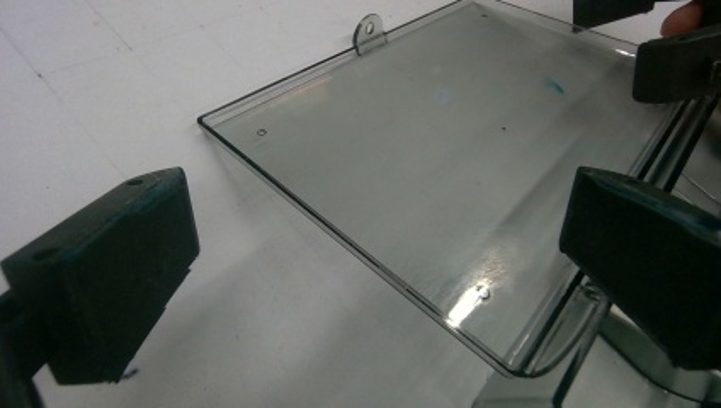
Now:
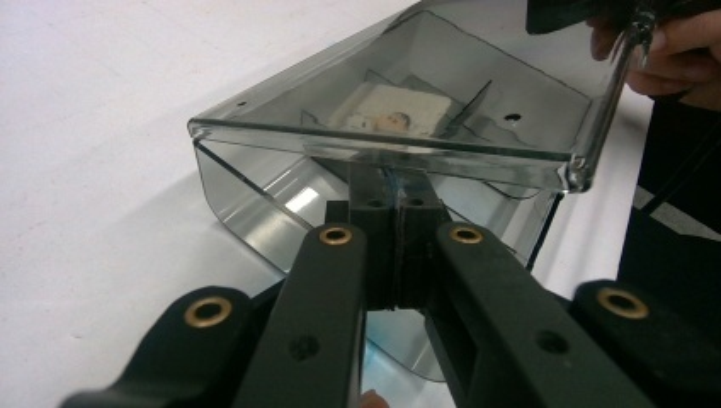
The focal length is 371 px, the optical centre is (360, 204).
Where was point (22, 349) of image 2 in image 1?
out of view
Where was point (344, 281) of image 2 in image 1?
on the gripper
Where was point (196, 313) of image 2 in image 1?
on the gripper
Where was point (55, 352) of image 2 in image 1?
out of view
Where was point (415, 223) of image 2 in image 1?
moved
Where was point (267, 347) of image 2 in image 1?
on the gripper
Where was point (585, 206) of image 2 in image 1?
out of view
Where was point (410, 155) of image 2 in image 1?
moved
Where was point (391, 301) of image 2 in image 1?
on the gripper
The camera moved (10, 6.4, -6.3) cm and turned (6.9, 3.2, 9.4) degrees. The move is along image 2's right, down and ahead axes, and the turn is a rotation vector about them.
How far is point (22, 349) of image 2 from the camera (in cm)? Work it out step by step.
Same point in image 1: out of view, so can't triangulate
Depth by eye ≈ 12.1 cm
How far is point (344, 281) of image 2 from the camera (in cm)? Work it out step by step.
Same point in image 1: it moves with the camera, so can't triangulate
Depth by eye ≈ 6.5 cm
